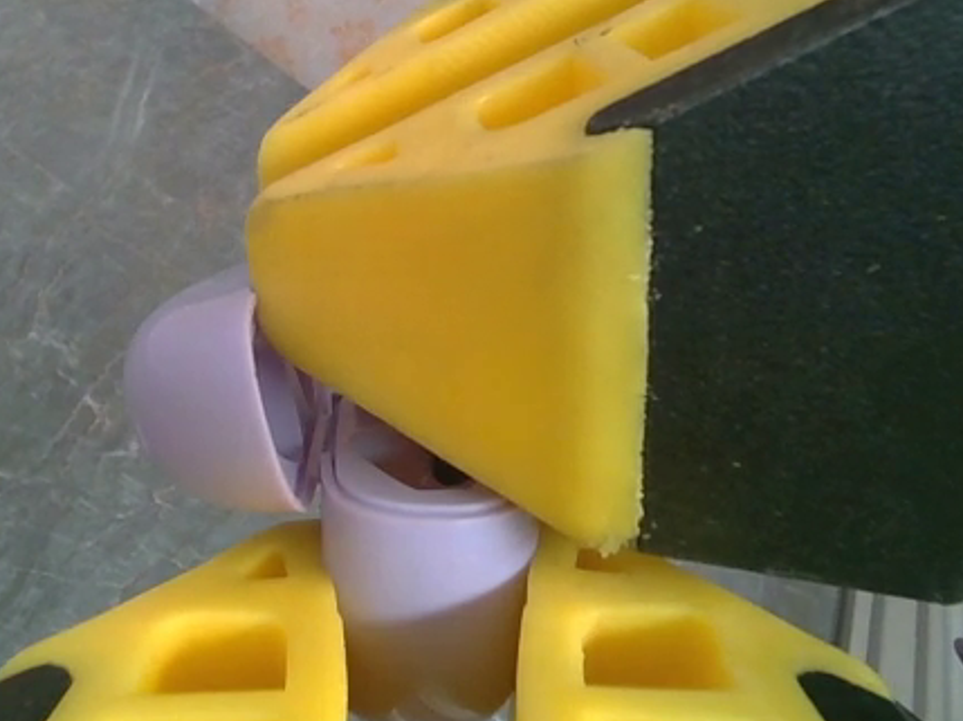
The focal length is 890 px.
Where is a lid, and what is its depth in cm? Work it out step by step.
Pixel: (221, 409)
Edges: (160, 306), (299, 510)
Span in the image = √((299 − 160)² + (510 − 306)²) = 247 px
True span ≈ 2.3 cm
Distance = focal length × true span ÷ span in the image = 890 × 2.3 ÷ 247 = 8.3 cm
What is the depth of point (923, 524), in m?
0.072
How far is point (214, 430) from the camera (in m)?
0.080
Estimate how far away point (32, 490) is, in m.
0.354
